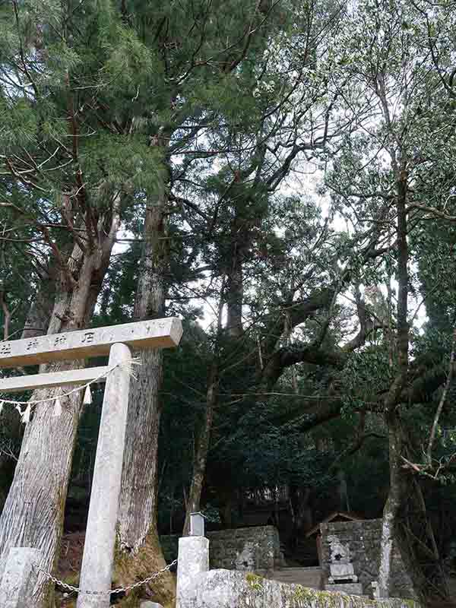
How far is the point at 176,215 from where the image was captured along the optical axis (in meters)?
8.20

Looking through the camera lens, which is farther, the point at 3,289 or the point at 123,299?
the point at 123,299

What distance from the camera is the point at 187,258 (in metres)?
7.75

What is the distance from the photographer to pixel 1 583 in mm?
2939

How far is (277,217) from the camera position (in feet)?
25.9

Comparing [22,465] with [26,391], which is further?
[26,391]

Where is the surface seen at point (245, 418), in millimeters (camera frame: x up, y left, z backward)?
(-1907, -285, -7973)

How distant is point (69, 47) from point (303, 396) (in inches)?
226

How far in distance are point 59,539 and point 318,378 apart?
5317 mm

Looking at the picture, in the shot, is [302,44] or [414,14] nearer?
[414,14]

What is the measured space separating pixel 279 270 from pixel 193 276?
138 centimetres

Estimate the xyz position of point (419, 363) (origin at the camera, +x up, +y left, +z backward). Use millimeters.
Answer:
(-846, -2720, -6777)

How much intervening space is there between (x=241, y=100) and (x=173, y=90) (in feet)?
2.84

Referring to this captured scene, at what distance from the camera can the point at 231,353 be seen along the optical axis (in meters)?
7.79

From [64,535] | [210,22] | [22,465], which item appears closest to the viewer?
[22,465]

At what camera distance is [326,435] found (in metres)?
11.6

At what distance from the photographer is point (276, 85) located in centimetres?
716

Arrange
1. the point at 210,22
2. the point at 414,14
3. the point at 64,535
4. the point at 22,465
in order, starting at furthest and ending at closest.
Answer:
the point at 64,535, the point at 210,22, the point at 414,14, the point at 22,465

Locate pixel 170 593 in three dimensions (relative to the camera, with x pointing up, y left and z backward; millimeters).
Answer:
(-2844, 564, -4703)

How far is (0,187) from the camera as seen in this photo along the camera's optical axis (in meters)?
5.00

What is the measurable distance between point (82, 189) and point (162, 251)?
2.34 metres

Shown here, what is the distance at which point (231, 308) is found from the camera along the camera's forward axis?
26.9 feet

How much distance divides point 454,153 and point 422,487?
7.65 m
